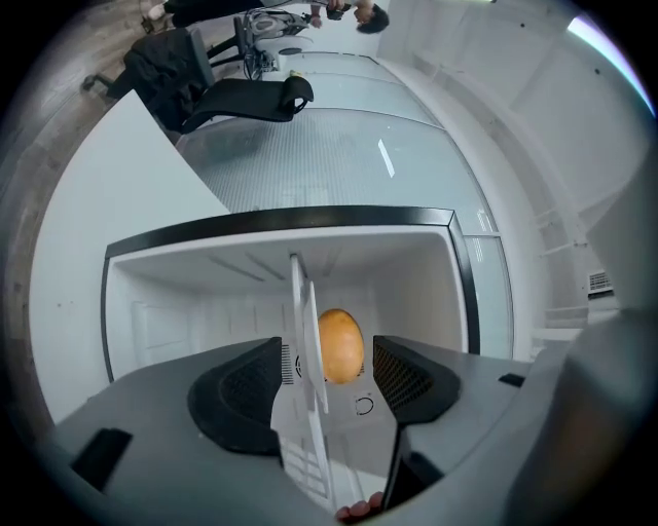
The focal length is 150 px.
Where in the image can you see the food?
(339, 346)

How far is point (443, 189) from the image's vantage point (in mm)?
775

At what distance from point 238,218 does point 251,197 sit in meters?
0.676

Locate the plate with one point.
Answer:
[305,340]

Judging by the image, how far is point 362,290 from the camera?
0.318m

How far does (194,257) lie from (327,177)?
2.399ft

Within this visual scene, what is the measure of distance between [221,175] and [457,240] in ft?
3.343

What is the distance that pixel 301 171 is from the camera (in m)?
0.711

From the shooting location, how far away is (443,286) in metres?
0.137

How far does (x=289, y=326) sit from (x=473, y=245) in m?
1.041

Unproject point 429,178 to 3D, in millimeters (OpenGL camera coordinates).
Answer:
(601, 510, -781)

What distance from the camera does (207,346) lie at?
24.1 cm

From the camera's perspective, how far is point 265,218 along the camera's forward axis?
0.120 m

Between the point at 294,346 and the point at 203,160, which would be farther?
the point at 203,160

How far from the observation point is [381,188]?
2.375 feet

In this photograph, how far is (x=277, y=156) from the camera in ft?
2.377

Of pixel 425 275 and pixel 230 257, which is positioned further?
pixel 425 275

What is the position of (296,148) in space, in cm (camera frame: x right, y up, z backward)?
(-18.7, 63.7, -74.5)
